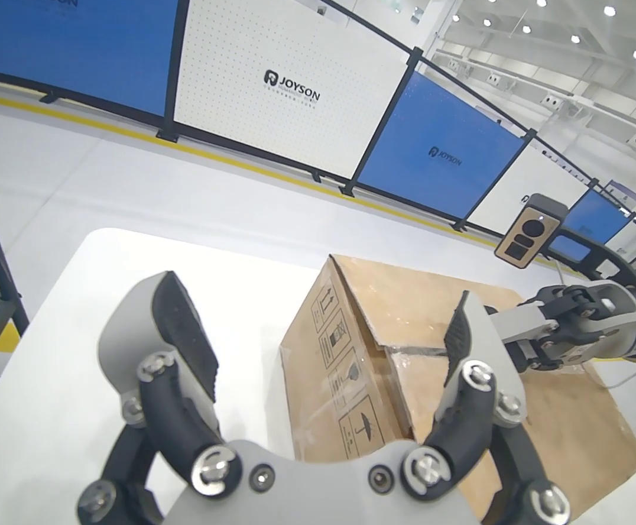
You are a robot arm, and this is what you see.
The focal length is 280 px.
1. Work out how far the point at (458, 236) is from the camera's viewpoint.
2.97m
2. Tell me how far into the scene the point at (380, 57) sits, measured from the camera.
1.97m
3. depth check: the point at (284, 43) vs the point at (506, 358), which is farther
the point at (284, 43)
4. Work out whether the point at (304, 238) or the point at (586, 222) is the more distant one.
the point at (586, 222)
